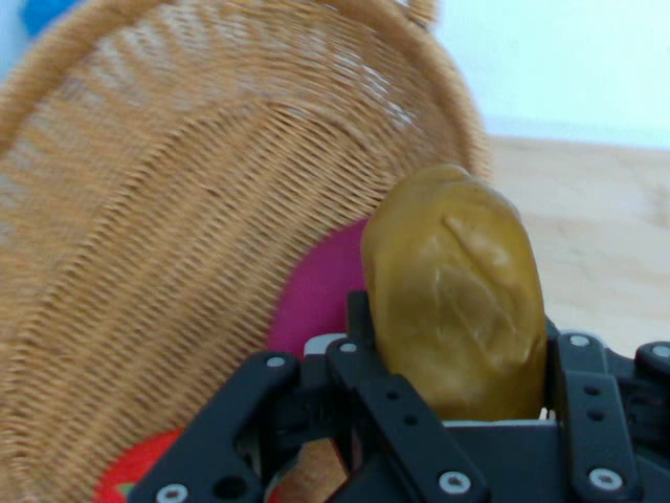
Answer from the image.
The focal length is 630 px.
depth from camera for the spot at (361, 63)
35.5 centimetres
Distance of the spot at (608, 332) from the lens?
32.5 centimetres
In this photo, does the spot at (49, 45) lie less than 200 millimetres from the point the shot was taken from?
no
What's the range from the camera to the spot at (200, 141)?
38.7 centimetres
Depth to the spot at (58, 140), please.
37.5 centimetres
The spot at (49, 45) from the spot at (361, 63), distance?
17.3 centimetres
